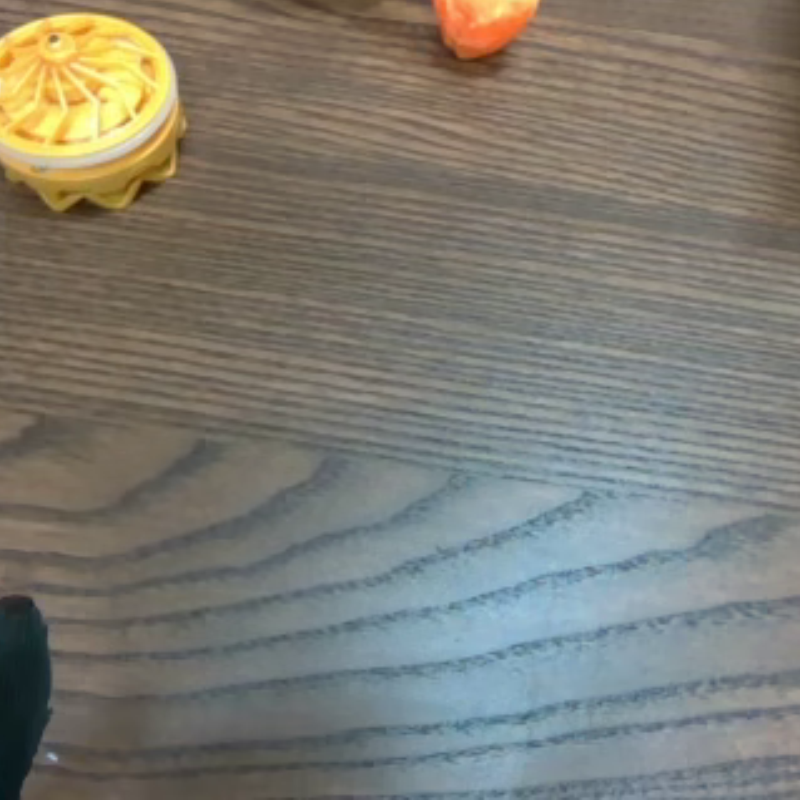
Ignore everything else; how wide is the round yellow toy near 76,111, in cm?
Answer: About 5.0 cm across.
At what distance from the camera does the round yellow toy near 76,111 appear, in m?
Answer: 0.202 m or so.
